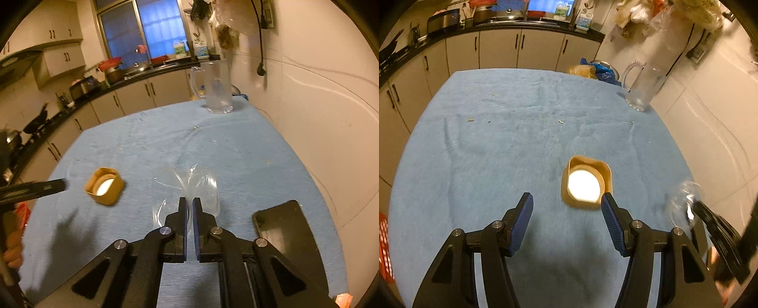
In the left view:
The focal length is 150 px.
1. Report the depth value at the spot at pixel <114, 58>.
126.1cm
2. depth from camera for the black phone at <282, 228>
13.8cm
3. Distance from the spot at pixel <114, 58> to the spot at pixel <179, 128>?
173.5cm
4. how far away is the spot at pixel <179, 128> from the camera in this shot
37.0cm
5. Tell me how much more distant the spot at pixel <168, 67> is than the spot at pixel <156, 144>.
87.4cm
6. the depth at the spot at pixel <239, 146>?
27.7cm
